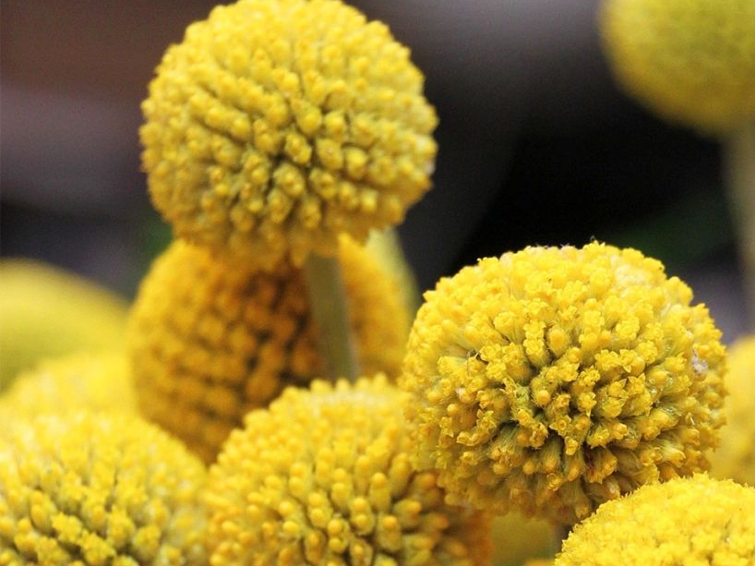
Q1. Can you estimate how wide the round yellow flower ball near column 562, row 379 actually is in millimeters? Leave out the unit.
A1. 31

